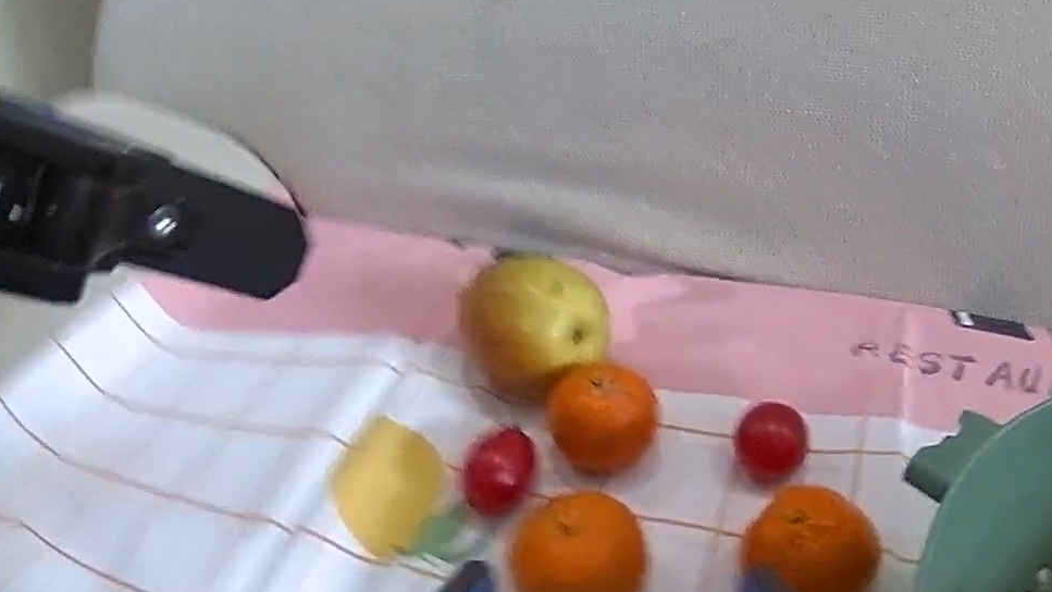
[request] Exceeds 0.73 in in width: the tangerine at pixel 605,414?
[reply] yes
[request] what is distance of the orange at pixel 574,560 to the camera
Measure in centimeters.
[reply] around 26.0 cm
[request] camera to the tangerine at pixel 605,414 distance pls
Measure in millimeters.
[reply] around 312 mm
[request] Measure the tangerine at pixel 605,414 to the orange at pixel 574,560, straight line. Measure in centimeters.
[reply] around 6.9 cm
